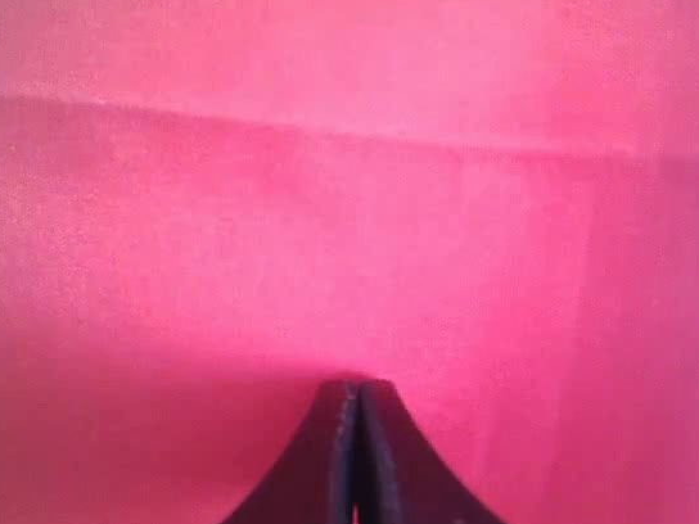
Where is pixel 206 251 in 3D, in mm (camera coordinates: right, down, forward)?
(-26, -2, 113)

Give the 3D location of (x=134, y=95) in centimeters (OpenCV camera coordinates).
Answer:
(-3.7, -2.8, 10.8)

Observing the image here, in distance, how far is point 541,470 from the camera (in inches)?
4.77

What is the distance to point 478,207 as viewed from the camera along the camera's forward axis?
11.3 cm

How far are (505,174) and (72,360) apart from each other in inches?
3.32

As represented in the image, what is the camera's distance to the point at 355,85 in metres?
0.109

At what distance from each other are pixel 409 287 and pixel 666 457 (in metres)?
0.059

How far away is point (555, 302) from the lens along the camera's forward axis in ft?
0.381

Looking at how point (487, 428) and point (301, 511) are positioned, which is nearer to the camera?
point (301, 511)

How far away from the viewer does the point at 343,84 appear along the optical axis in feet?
0.357

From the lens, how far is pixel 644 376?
11.8 centimetres

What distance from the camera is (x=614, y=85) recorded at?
109 mm

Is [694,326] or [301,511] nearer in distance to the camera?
[301,511]

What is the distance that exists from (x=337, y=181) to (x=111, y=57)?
4.3 cm

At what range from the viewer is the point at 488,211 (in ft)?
0.371

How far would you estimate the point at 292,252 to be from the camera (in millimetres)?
114

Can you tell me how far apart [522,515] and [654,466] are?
26 millimetres

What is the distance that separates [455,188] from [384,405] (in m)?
0.040

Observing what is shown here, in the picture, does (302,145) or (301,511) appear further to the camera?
(302,145)

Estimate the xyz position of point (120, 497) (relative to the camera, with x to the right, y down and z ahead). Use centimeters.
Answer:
(-4.3, 4.4, 12.0)

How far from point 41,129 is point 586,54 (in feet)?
0.308
